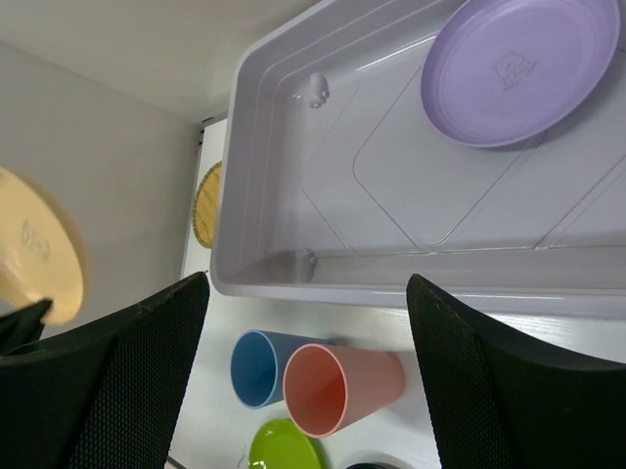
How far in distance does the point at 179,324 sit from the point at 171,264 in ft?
2.697

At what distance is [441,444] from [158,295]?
9.2 centimetres

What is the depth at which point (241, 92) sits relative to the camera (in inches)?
24.22

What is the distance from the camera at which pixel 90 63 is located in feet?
2.336

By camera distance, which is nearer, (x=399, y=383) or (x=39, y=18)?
(x=399, y=383)

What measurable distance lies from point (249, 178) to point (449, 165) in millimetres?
309

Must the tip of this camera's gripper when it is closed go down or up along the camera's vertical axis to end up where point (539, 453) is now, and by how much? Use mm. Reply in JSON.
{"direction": "down", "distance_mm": 18}

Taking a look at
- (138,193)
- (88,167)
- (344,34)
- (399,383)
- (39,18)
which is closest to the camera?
(399,383)

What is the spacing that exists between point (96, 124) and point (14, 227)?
1.270ft

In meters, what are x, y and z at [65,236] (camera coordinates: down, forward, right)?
(0.006, 0.411, -0.278)

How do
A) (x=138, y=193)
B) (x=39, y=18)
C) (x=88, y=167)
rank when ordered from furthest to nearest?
(x=138, y=193) > (x=88, y=167) > (x=39, y=18)

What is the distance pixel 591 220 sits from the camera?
35.0cm

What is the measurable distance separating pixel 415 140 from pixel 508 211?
0.506ft

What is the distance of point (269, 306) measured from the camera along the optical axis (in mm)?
630

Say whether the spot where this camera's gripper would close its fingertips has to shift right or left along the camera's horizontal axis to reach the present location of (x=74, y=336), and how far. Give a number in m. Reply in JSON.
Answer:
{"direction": "left", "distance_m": 0.050}

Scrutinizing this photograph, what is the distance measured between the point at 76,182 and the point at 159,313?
78.4 centimetres

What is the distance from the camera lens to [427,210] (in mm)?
465

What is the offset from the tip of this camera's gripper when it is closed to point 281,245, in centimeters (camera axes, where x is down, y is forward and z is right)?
(0.4, 47.6, -6.0)

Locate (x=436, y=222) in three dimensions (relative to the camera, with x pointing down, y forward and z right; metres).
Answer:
(-0.011, 0.455, 0.136)

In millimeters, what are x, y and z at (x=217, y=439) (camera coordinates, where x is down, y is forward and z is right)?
(359, 658, -180)

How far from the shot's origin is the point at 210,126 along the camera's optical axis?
0.871 metres

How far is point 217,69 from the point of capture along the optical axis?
2.326 ft

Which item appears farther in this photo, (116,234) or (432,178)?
(116,234)

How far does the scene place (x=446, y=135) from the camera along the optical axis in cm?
44.4

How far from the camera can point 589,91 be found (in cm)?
35.5

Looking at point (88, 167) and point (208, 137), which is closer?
point (88, 167)

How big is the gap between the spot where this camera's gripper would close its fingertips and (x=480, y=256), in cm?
31.7
